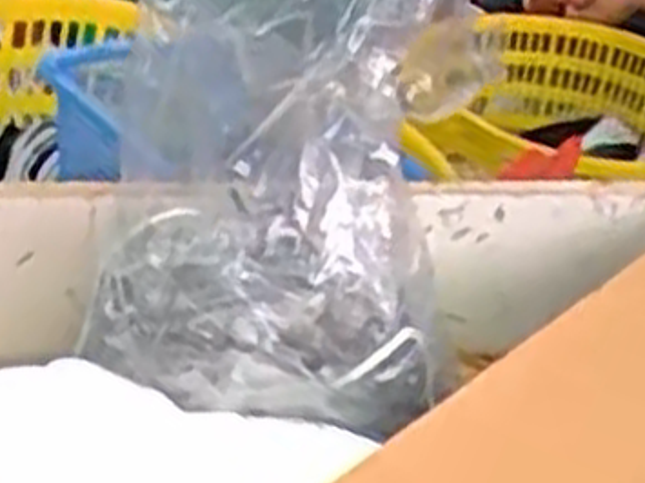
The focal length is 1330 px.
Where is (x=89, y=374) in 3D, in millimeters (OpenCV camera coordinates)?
(-89, 51, 504)

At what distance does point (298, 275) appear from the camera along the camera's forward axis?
478 millimetres

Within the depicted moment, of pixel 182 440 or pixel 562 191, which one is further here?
pixel 562 191

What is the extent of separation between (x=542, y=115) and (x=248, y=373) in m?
2.30

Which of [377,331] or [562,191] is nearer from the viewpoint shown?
[377,331]

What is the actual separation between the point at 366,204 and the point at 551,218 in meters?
0.13

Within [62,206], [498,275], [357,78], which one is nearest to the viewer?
[357,78]

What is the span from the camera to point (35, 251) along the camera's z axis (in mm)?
563

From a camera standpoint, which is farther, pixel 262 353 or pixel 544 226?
pixel 544 226

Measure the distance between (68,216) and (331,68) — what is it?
17.3cm

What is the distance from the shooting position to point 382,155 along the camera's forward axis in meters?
0.47

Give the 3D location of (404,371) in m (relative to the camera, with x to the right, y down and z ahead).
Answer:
(0.031, 0.050, 0.514)

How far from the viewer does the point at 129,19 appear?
4.673 ft

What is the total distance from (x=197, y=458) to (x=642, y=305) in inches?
7.37

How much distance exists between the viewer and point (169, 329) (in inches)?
19.15

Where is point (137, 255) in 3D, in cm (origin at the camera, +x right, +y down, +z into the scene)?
(-6.9, 0.5, 49.4)

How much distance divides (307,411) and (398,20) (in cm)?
14.6

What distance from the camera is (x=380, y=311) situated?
49.3cm

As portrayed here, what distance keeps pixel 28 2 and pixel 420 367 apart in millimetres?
1104

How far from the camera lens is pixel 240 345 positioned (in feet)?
1.55

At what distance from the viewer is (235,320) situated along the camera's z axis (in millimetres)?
472

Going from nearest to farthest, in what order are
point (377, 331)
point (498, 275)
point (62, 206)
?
point (377, 331), point (62, 206), point (498, 275)

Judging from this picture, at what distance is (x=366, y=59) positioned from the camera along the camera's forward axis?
43.9cm
